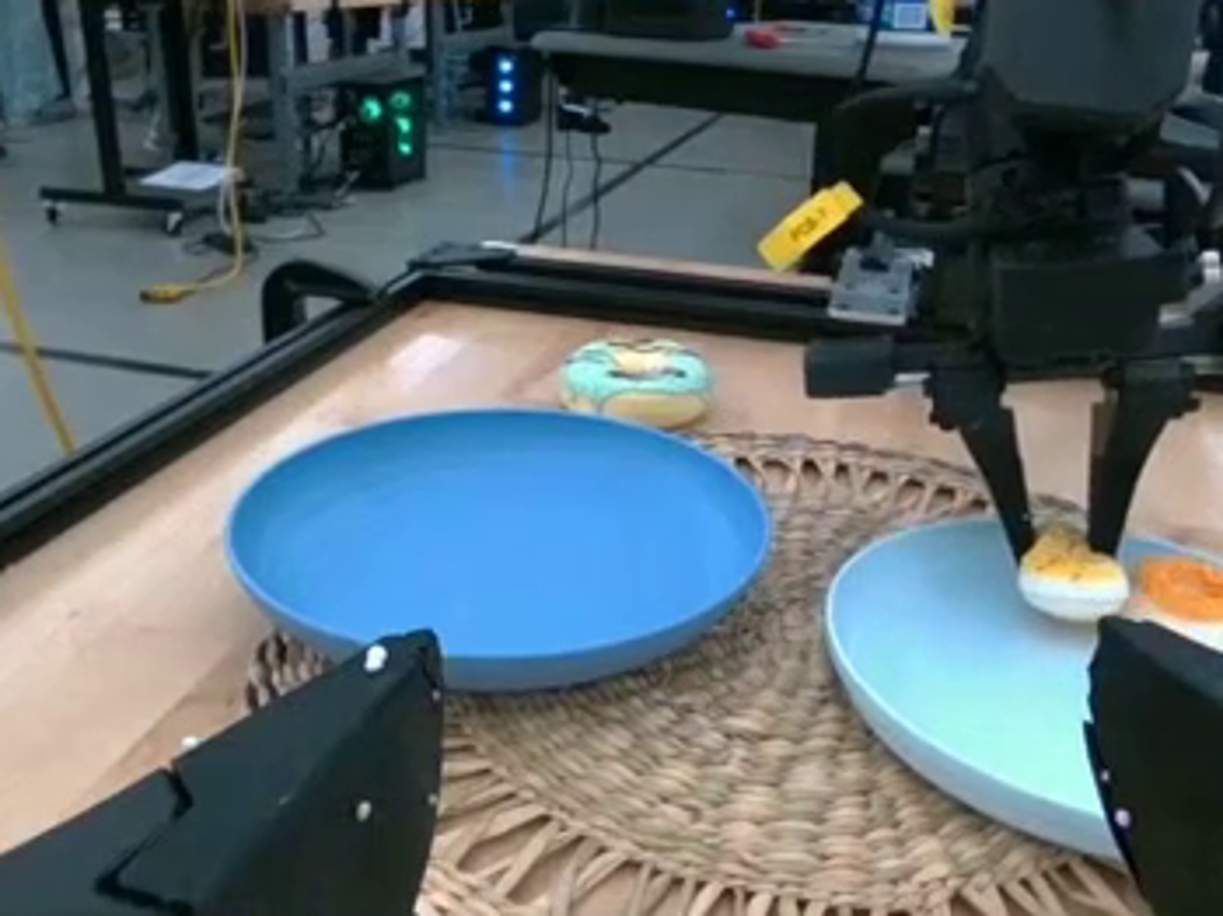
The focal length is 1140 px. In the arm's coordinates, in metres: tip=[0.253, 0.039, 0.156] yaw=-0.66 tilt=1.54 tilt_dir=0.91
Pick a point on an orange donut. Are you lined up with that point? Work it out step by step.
Orange donut: pixel (1200, 592)
Going straight down, the gripper lands: below the image
Gap right in the image ~ 0.190 m
Gap up in the image ~ 0.259 m
Image right, in the arm's axes = (cos(yaw), sin(yaw)) = (cos(-0.66), sin(-0.66)) = (0.790, -0.613)
Image up, in the arm's axes = (-sin(yaw), cos(yaw)) = (0.613, 0.790)
Move = gap right * image right + gap up * image up = 0.190 * (0.790, -0.613) + 0.259 * (0.613, 0.790) = (0.309, 0.088) m
Goal = tip + move = (0.253, 0.039) + (0.309, 0.088) = (0.562, 0.127) m
Distance to move = sqrt(0.309**2 + 0.088**2) = 0.321 m
Lined up (within 0.02 m)? 0.321 >= 0.02, so no
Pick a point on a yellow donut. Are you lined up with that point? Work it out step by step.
Yellow donut: pixel (1070, 575)
Going straight down, the gripper lands: below the image
Gap right in the image ~ 0.144 m
Gap up in the image ~ 0.263 m
Image right, in the arm's axes = (cos(yaw), sin(yaw)) = (cos(-0.66), sin(-0.66)) = (0.790, -0.613)
Image up, in the arm's axes = (-sin(yaw), cos(yaw)) = (0.613, 0.790)
Move = gap right * image right + gap up * image up = 0.144 * (0.790, -0.613) + 0.263 * (0.613, 0.790) = (0.275, 0.119) m
Goal = tip + move = (0.253, 0.039) + (0.275, 0.119) = (0.528, 0.158) m
Distance to move = sqrt(0.275**2 + 0.119**2) = 0.300 m
Lined up (within 0.02 m)? 0.300 >= 0.02, so no
